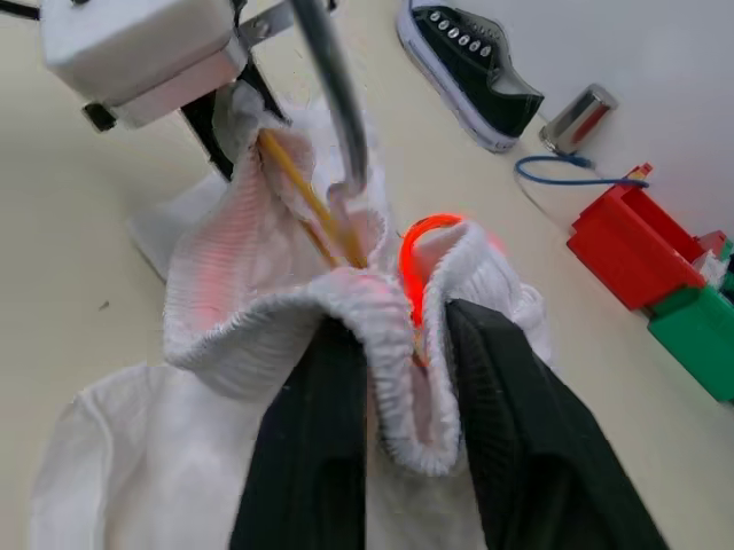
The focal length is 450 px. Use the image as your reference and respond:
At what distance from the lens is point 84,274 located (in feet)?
0.80

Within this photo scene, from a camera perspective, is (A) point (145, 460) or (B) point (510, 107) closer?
(A) point (145, 460)

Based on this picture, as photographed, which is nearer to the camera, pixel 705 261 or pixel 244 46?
pixel 244 46

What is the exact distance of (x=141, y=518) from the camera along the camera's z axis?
0.592 ft

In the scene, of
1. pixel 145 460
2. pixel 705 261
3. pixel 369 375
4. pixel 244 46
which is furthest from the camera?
pixel 705 261

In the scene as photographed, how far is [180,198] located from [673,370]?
1.655 ft

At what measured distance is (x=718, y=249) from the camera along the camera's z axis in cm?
48.5

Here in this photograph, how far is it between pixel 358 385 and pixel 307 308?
0.02 m

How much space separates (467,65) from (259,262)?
0.51 m

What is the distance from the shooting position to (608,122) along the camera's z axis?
0.62 meters

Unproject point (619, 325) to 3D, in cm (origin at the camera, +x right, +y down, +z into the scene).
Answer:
(27.4, 5.5, 47.3)

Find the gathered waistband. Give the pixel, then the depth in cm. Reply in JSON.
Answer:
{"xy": [287, 304], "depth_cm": 7.8}

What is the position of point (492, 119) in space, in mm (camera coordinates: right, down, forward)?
(156, -184, 534)

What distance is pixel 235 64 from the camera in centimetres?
13.7

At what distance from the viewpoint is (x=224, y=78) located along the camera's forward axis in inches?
5.50

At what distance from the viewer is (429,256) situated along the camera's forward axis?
0.11m

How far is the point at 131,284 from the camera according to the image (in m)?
0.25

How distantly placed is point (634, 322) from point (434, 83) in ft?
1.22

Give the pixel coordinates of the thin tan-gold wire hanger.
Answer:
[313, 201]
